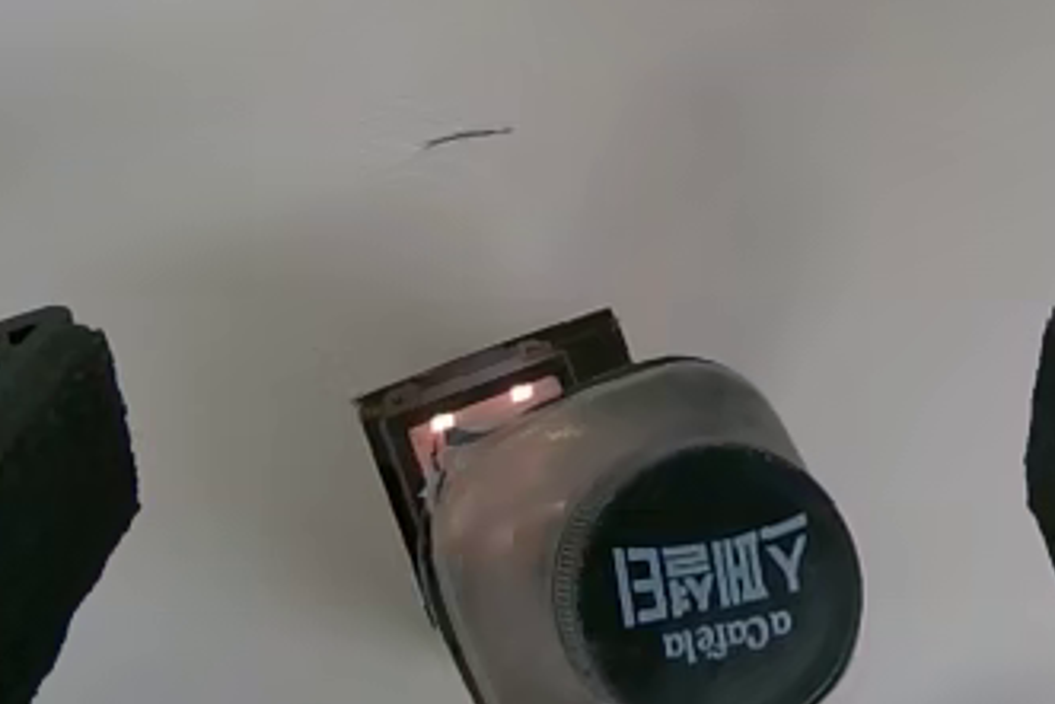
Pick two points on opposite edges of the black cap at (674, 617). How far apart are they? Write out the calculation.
Physical size ≈ 3.7 cm
Opposite edges: (578, 665), (846, 532)
Size in pixels = √((846 − 578)² + (665 − 532)²) = 299 px
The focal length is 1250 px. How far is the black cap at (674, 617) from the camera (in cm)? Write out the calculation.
Depth = focal length × physical size ÷ size in pixels = 1250 × 3.7 ÷ 299 = 15.5 cm
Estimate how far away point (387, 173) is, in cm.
32.7
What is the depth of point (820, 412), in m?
0.34
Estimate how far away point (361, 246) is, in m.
0.32
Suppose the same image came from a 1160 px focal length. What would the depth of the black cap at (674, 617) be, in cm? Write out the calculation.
Depth = focal length × physical size ÷ size in pixels = 1160 × 3.7 ÷ 299 = 14.4 cm
